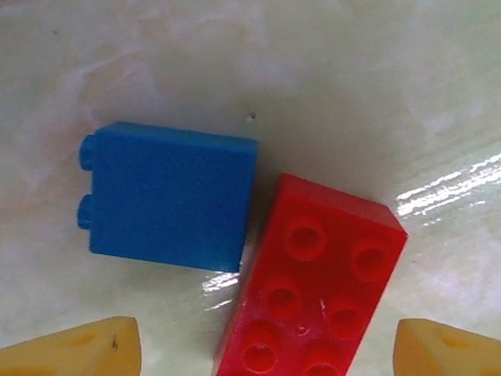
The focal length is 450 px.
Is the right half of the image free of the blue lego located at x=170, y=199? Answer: yes
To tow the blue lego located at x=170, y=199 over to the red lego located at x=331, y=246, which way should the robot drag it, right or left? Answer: right
